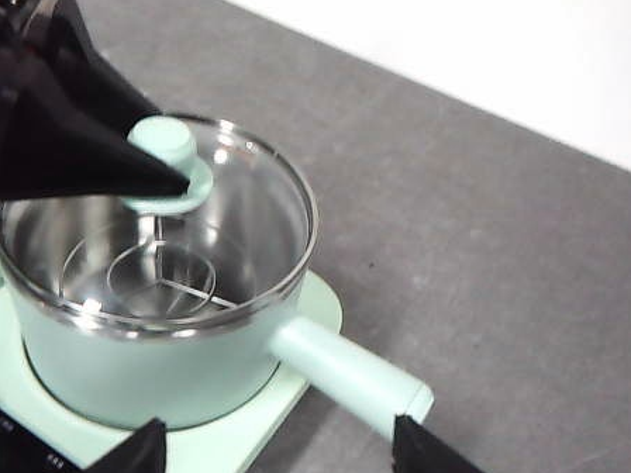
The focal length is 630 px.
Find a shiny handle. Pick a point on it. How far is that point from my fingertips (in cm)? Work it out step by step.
Where the fingertips would meet: pixel (283, 438), depth ≈ 12.3 cm
Shiny handle: pixel (375, 390), depth ≈ 29.2 cm
Forward = object depth − fingertip depth = 29.2 − 12.3 = 16.9 cm
Right of the fingertips ≈ 4.3 cm
Down from the fingertips ≈ 1.8 cm
Total distance = √(forward² + right² + down²) = √(16.9² + 4.3² + 1.8²) = 17.5 cm
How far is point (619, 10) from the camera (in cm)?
56.7
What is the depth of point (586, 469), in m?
0.415
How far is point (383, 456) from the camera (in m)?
0.403
